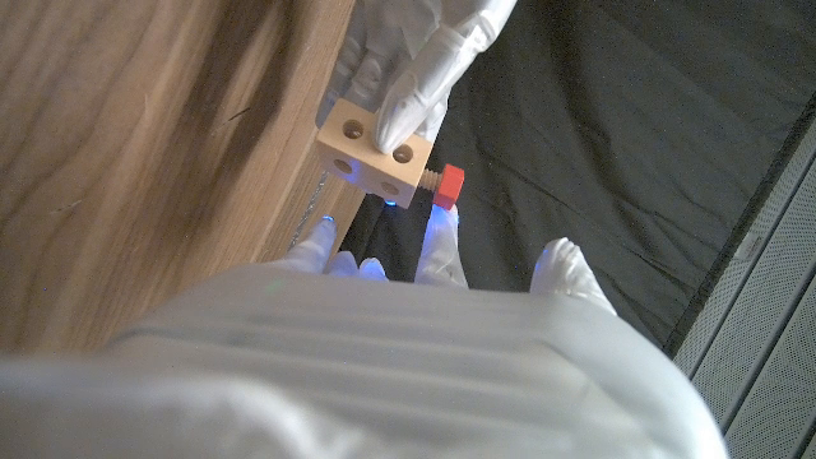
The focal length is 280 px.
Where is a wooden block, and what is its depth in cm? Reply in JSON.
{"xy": [386, 174], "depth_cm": 16.2}
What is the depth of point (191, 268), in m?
0.253
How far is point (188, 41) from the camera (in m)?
0.163
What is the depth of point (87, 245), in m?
0.165
